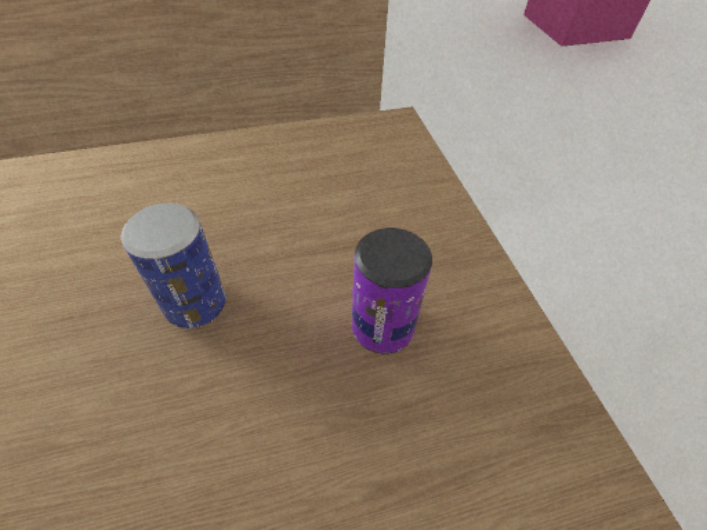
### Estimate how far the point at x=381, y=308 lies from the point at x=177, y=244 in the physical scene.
18.1 cm

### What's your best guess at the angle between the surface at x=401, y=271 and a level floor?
0 degrees

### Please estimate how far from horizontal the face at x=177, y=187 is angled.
0 degrees

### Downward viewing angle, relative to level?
51 degrees

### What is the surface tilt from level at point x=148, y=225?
0 degrees

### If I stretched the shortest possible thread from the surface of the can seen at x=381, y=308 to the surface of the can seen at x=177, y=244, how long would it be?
13.8 cm

